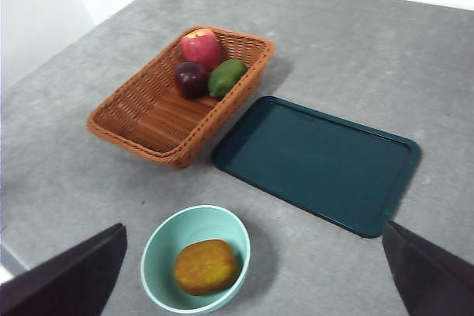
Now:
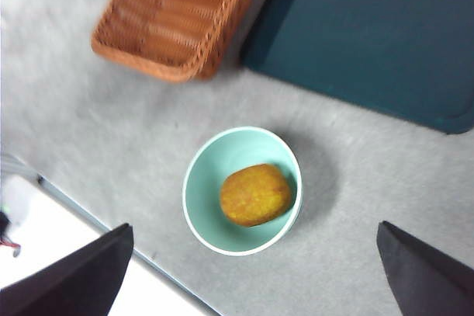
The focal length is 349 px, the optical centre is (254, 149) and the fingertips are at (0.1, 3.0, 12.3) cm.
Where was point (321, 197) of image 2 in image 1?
[261, 277]
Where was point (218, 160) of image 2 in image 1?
[179, 232]
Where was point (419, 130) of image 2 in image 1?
[342, 232]
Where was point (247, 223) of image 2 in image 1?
[195, 290]
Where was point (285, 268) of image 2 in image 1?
out of view
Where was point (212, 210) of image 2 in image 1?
[164, 278]
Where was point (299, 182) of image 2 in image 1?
[246, 260]
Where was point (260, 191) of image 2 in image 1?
[213, 260]
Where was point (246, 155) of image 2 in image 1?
[204, 232]
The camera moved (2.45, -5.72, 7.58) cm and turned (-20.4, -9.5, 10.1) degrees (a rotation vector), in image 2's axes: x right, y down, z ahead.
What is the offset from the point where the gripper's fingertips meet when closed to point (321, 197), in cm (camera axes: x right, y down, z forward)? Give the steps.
Same point in image 1: (261, 277)
Lens distortion: small
Without the rotation = (261, 277) rotated by (20.4, 9.5, -10.1) degrees = (329, 141)
Disparity in y = 141 - 197 = -56 px
Pixels from centre = 141 - 149 = -8 px
Depth = (focal length × move down - pixels from centre × move ahead) / disparity = (349 × (-5.72) - (-8) × 7.58) / (-56) = (-1996.28 - (-60.64)) / (-56) = -1935.64 / (-56) = 34.6 cm
Right of the camera = (x - centre x) × depth / focal length = (321 - 254) × 34.6 / 349 = 6.6 cm
Down from the camera = (y - centre y) × depth / focal length = (197 - 149) × 34.6 / 349 = 4.8 cm
Offset = (right, down, depth) - fingertips = (6.6, 4.8, 34.6) - (0.1, 3.0, 12.3) = (6.5, 1.8, 22.3) cm
Is that point where the fingertips would close? no
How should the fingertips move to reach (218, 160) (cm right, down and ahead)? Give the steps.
Same point in image 1: (179, 232)
Lens distortion: small
Without the rotation = (179, 232) rotated by (20.4, 9.5, -10.1) degrees = (244, 112)
Disparity in y = 112 - 160 = -48 px
Pixels from centre = 112 - 149 = -37 px
Depth = (focal length × move down - pixels from centre × move ahead) / disparity = (349 × (-5.72) - (-37) × 7.58) / (-48) = (-1996.28 - (-280.46)) / (-48) = -1715.82 / (-48) = 35.7 cm
Right of the camera = (x - centre x) × depth / focal length = (218 - 254) × 35.7 / 349 = -3.7 cm
Down from the camera = (y - centre y) × depth / focal length = (160 - 149) × 35.7 / 349 = 1.1 cm
Offset = (right, down, depth) - fingertips = (-3.7, 1.1, 35.7) - (0.1, 3.0, 12.3) = (-3.8, -1.9, 23.4) cm
Is that point where the fingertips would close? no
